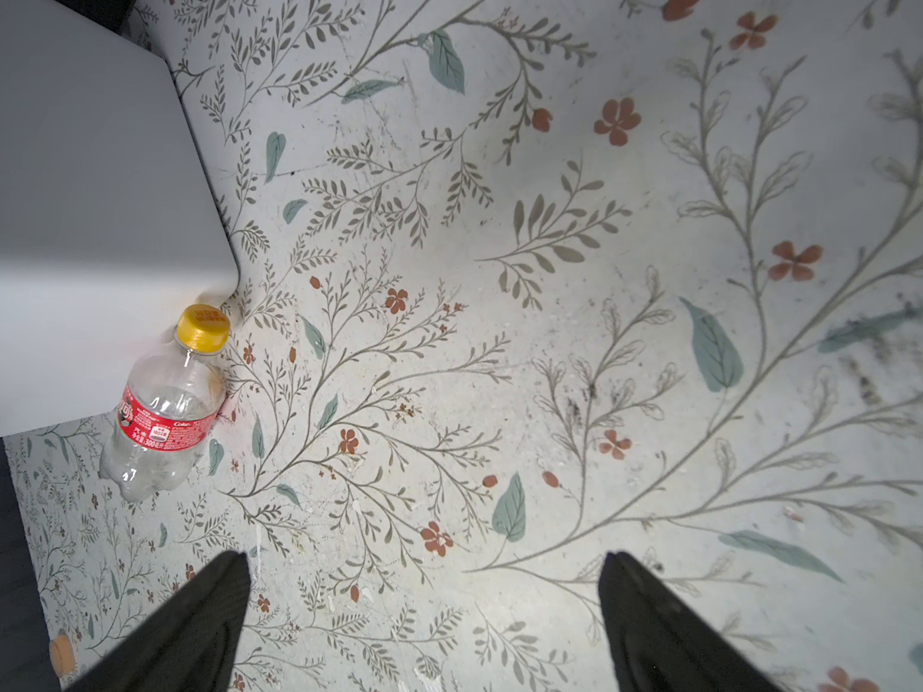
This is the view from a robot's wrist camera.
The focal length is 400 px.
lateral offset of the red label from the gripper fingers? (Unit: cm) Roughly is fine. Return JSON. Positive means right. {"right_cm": -18}
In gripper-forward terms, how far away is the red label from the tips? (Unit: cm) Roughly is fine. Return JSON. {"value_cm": 16}
